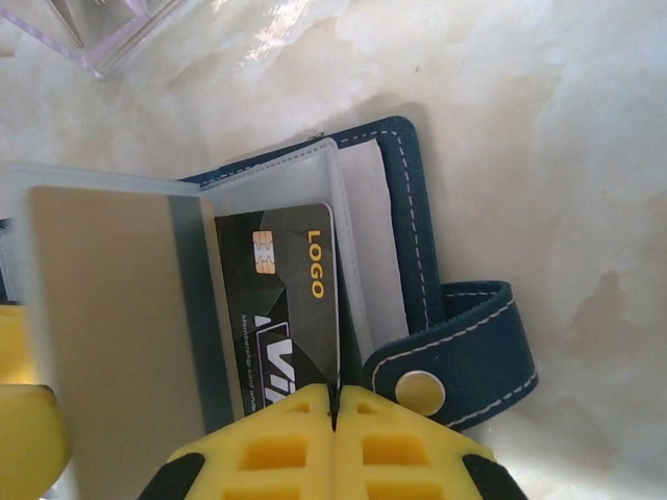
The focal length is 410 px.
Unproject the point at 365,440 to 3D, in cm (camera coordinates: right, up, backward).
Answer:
(0.5, -3.2, -7.0)

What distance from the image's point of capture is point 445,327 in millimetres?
79

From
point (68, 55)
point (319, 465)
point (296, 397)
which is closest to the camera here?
point (319, 465)

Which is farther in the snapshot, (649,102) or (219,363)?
(219,363)

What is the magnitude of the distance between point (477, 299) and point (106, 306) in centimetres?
7.9

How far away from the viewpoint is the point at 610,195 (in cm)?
8.3

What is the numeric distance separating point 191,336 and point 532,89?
0.318ft

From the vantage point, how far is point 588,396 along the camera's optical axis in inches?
3.53

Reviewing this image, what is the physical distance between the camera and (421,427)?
0.071 meters

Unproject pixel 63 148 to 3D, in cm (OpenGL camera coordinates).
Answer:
(-10.1, 4.0, -15.2)

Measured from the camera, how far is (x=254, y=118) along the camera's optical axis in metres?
0.116

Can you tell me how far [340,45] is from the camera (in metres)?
0.103

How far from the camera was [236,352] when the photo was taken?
0.118 metres

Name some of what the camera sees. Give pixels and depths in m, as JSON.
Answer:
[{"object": "tan-gold card", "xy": [104, 313], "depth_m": 0.080}, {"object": "black card", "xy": [281, 302], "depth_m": 0.103}, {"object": "tabletop", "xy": [542, 135], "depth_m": 0.087}, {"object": "card holder", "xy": [412, 208], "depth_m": 0.091}, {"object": "shiny snap", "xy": [422, 391], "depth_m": 0.081}]

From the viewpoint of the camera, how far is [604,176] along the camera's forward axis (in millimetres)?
83

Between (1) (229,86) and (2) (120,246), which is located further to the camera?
(1) (229,86)

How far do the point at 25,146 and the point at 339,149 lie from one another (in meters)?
0.140
